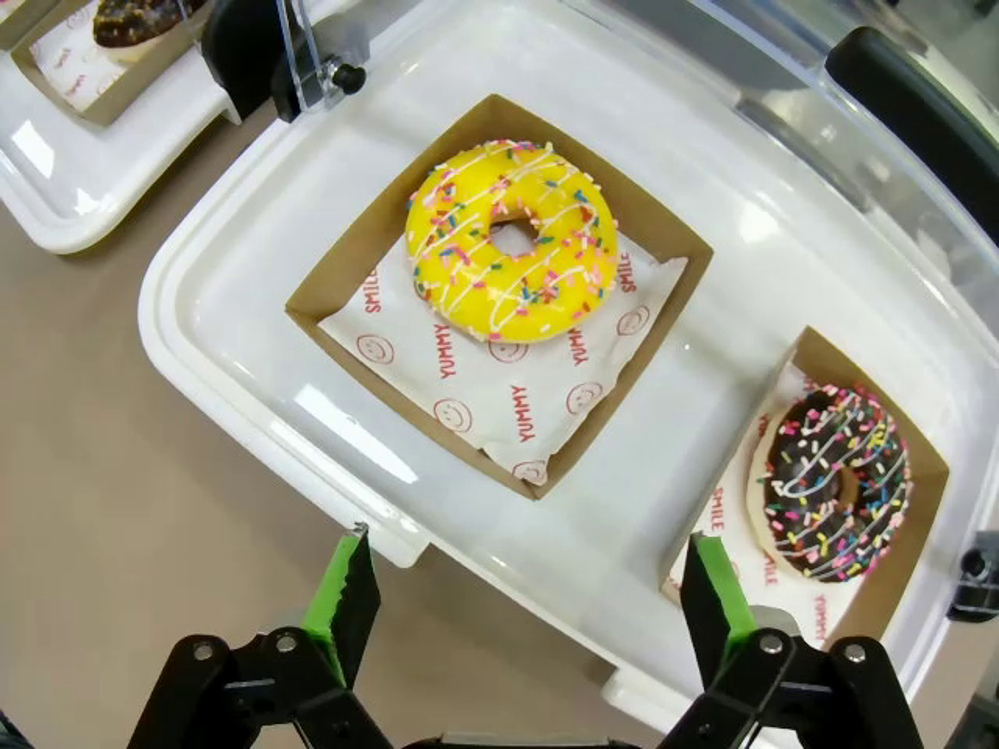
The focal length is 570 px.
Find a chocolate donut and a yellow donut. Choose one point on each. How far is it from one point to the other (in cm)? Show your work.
Chocolate donut: at (831, 476), depth ≈ 22.2 cm
Yellow donut: at (528, 297), depth ≈ 22.5 cm
Gap across the image ≈ 15.6 cm
Depth gap = 22.5 - 22.2 = 0.3 cm
Total distance = √(gap across the image² + depth gap²) = √(15.6² + 0.3²) = 15.6 cm
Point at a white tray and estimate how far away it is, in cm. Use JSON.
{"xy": [578, 554], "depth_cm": 24.0}
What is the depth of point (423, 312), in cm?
25.0
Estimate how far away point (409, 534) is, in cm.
22.0
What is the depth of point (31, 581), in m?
0.215
